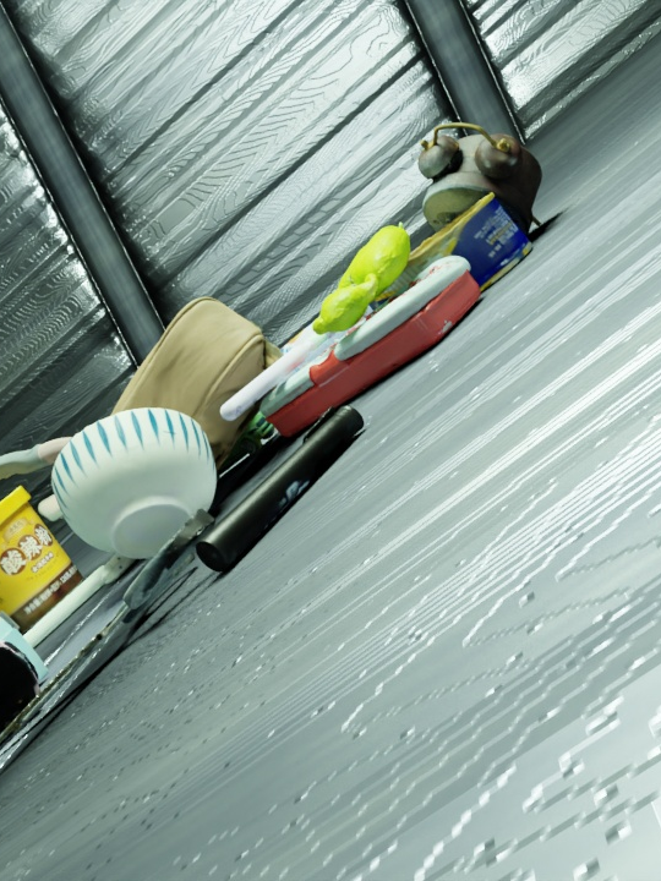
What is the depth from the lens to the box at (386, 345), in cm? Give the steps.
Edges: (277, 428), (472, 274)
True span parallel to the image plane ≈ 17.9 cm
Span in pixels = √((472 − 277)² + (428 − 274)²) = 248 px
Focal length ≈ 1120 px
Distance = focal length × true span ÷ span in pixels = 1120 × 17.9 ÷ 248 = 80.8 cm
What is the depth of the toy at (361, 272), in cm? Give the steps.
Edges: (407, 231), (317, 332)
True span parallel to the image plane ≈ 9.4 cm
Span in pixels = √((407 − 317)² + (332 − 231)²) = 135 px
Distance = focal length × true span ÷ span in pixels = 1120 × 9.4 ÷ 135 = 78.0 cm
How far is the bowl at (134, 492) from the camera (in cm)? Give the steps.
Edges: (51, 482), (217, 482)
True span parallel to the image plane ≈ 11.6 cm
Span in pixels = 217 − 51 = 166 px
Distance = focal length × true span ÷ span in pixels = 1120 × 11.6 ÷ 166 = 78.3 cm
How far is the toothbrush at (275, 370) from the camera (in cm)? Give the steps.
Edges: (223, 419), (318, 333)
True span parallel to the image plane ≈ 9.6 cm
Span in pixels = √((318 − 223)² + (419 − 333)²) = 128 px
Distance = focal length × true span ÷ span in pixels = 1120 × 9.6 ÷ 128 = 84.0 cm
